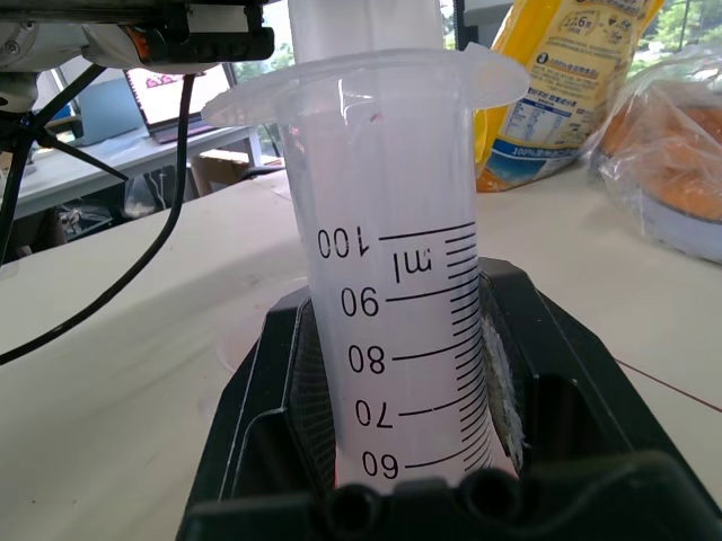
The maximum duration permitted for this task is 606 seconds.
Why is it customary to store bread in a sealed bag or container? Bread is stored in a sealed bag or container because limiting its exposure to air helps to prevent it from drying out.
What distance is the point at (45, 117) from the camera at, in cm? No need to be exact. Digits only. 23
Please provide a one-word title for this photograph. Syringe
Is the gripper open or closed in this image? Closed around an object
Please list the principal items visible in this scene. The scene shows a translucent graduated plastic syringe, a black gripper, a black cable, a yellow package, a clear plastic bag with orange contents, a laptop and tables.
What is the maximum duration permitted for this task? The maximum duration permitted for this task is 606 seconds.
